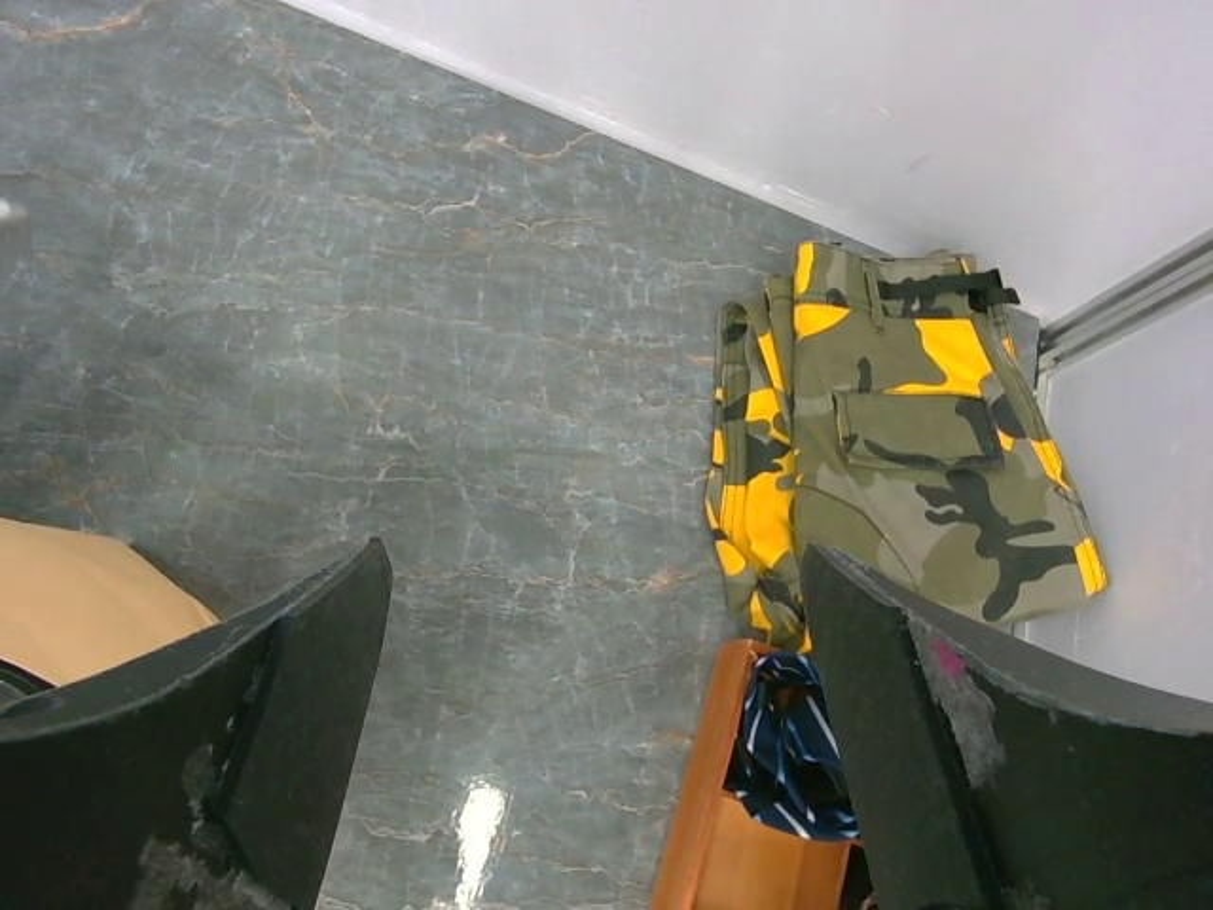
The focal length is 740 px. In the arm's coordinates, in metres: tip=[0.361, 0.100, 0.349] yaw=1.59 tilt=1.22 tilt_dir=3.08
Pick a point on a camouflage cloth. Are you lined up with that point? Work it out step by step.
Camouflage cloth: at (882, 435)
Going straight down, the gripper lands at: (481, 670)
Offset right in the image ≈ 0.272 m
Offset up in the image ≈ 0.160 m
Image right, in the arm's axes = (cos(yaw), sin(yaw)) = (cos(1.59), sin(1.59)) = (-0.019, 1.000)
Image up, in the arm's axes = (-sin(yaw), cos(yaw)) = (-1.000, -0.019)
Move = offset right × image right + offset up × image up = 0.272 × (-0.019, 1.000) + 0.160 × (-1.000, -0.019) = (-0.165, 0.269) m
New position = tip + move = (0.361, 0.100) + (-0.165, 0.269) = (0.196, 0.369) m
Distance to move = √((-0.165)² + 0.269²) = 0.316 m
Lined up (within 0.02 m)? 0.316 ≥ 0.02, so no
